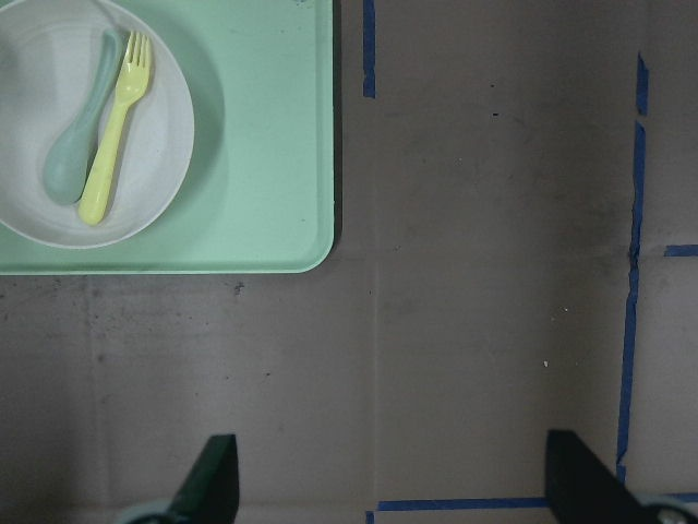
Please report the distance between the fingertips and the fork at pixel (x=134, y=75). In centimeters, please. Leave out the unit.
37.9
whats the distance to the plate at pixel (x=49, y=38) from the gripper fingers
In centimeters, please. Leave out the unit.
43.5
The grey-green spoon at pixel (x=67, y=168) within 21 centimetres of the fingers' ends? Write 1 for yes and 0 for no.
0
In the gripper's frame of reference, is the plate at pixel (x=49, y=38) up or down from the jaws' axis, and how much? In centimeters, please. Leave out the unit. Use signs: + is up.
21.7
